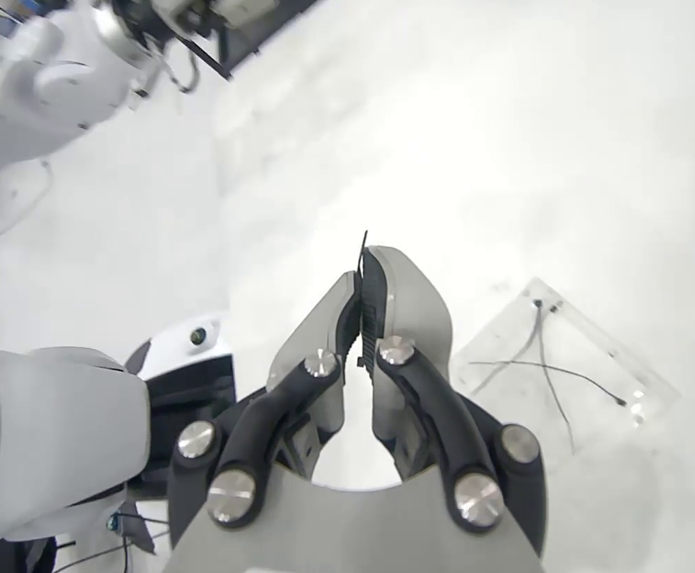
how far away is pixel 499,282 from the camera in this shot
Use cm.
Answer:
Approximately 24.1 cm.
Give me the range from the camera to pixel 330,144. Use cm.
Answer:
Its depth is about 36.4 cm.
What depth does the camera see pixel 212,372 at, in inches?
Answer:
Its depth is about 31.2 in.
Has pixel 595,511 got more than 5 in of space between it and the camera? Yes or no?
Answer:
Yes.
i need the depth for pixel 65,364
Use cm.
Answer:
It's 42.2 cm away.
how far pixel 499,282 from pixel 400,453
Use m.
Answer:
I'd say 0.187 m.
